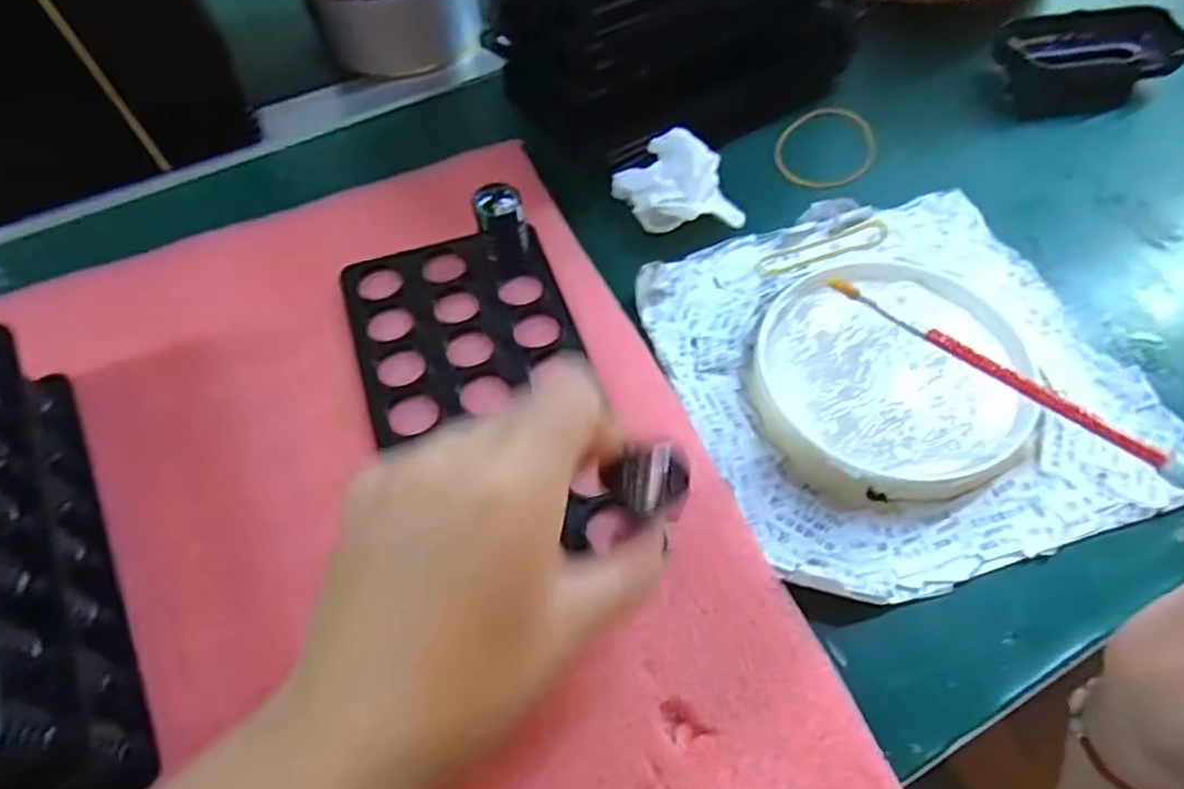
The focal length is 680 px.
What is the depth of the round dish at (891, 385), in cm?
31.2
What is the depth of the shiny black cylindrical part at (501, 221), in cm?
32.6
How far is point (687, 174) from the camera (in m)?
0.340
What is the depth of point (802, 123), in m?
0.398
